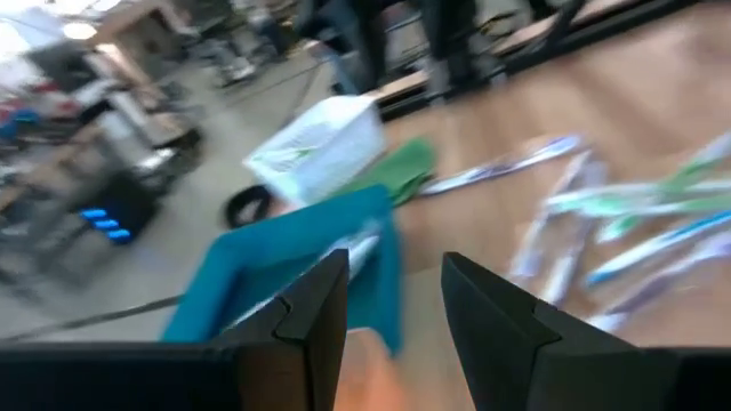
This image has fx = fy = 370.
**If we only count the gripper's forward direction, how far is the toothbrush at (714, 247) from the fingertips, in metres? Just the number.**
0.147

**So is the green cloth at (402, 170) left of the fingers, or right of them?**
right

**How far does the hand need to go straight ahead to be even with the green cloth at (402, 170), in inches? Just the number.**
16.5

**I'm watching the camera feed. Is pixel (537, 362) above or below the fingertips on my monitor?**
below

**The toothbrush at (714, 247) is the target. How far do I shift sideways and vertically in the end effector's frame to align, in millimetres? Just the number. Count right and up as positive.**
244, -63

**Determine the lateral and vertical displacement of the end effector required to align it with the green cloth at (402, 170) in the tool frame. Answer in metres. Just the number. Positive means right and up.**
0.038, -0.074

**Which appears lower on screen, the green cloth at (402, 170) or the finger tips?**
the finger tips

